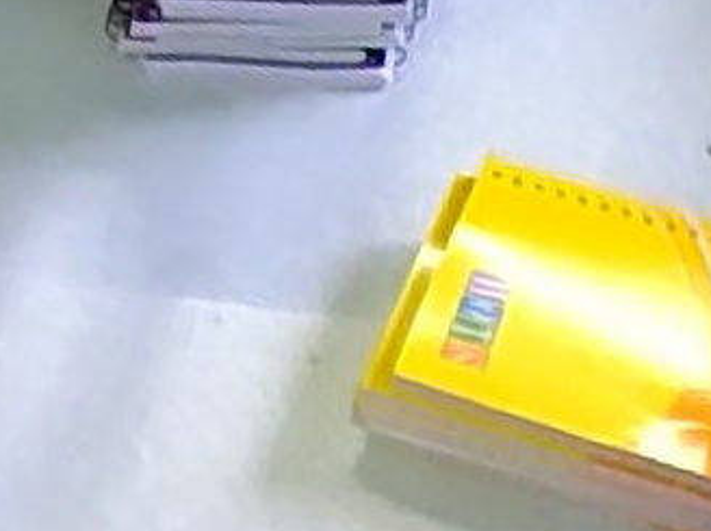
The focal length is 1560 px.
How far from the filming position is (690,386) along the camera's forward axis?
1.317 feet

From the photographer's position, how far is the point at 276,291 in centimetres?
45.7

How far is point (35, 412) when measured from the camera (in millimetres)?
428

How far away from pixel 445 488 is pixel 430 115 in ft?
0.45

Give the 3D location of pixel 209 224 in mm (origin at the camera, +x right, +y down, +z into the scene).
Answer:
(-44, -13, 473)

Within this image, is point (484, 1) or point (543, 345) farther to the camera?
point (484, 1)

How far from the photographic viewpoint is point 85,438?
42.3 cm

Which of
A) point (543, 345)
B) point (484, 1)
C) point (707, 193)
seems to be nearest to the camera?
point (543, 345)

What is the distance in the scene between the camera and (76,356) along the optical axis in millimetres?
440

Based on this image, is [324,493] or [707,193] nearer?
[324,493]

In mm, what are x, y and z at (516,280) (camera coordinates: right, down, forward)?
(43, 4, 421)

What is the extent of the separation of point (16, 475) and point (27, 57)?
0.540ft

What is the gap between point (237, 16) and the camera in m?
0.50

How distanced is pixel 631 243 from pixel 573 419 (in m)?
0.06

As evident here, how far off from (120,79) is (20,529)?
167 millimetres

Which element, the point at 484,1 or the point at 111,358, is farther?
the point at 484,1

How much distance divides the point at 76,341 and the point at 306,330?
65 mm

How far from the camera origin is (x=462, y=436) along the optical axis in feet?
1.33

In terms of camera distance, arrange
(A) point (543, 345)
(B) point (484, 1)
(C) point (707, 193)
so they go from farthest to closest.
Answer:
(B) point (484, 1) > (C) point (707, 193) > (A) point (543, 345)

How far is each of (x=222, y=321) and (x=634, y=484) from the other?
12.6cm

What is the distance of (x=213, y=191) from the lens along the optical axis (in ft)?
1.57

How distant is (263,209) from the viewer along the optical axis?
1.560ft

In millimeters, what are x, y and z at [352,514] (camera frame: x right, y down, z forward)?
(-1, 64, 412)
